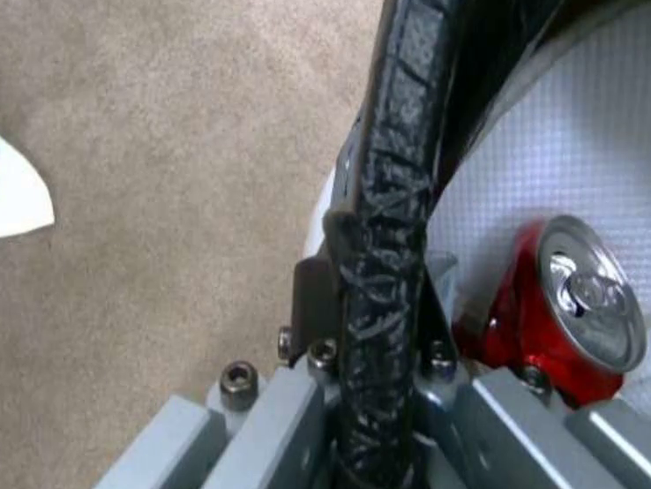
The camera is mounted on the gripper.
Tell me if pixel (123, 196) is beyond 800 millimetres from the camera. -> no
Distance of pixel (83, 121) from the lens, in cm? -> 47.3 centimetres
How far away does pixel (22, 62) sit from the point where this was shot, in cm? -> 46.3 centimetres
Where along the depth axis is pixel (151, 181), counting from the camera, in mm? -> 487 millimetres
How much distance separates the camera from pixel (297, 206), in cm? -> 57.2 centimetres
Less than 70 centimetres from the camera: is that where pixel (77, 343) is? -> yes
